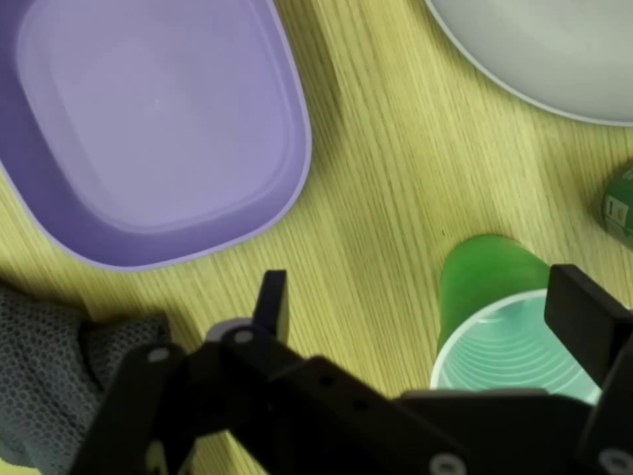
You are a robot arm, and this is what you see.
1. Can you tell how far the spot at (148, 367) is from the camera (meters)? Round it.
0.10
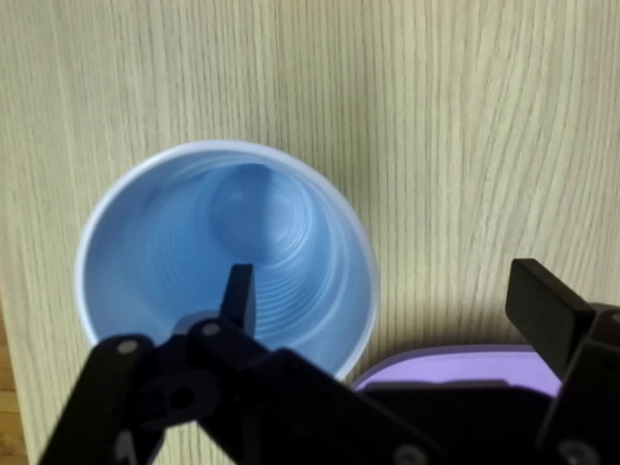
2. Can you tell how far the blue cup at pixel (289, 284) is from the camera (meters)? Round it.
0.24
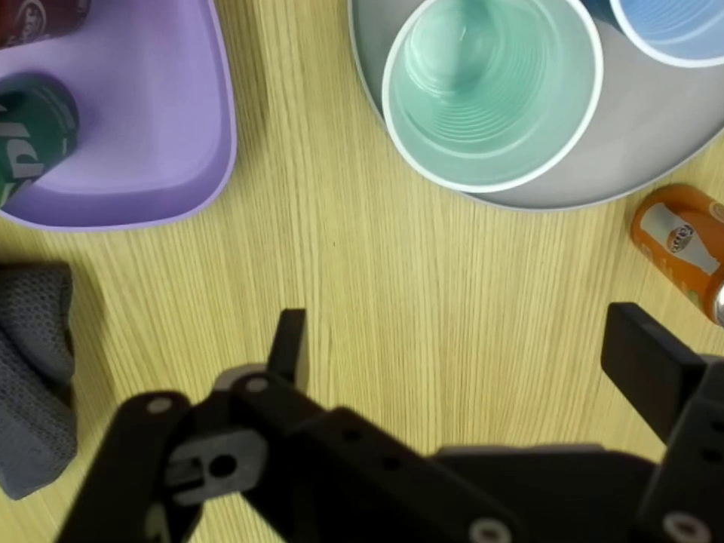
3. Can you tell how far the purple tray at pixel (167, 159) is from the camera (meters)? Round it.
0.36
